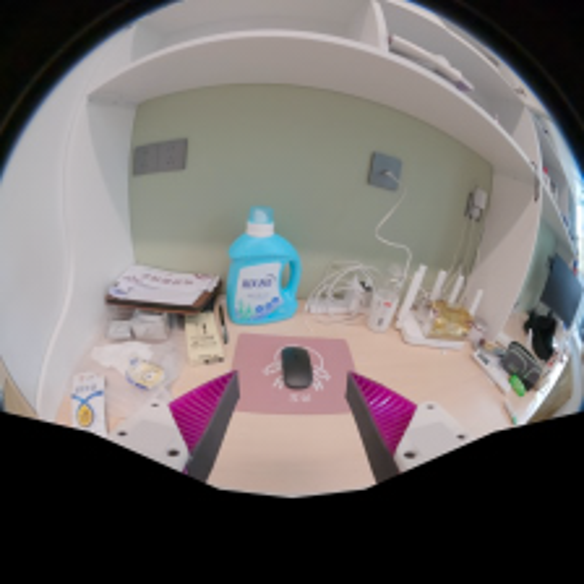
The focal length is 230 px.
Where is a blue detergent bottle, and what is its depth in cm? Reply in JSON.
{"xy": [256, 295], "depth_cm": 52.0}
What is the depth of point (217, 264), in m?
0.618
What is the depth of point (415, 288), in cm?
53.0
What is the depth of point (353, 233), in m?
0.591
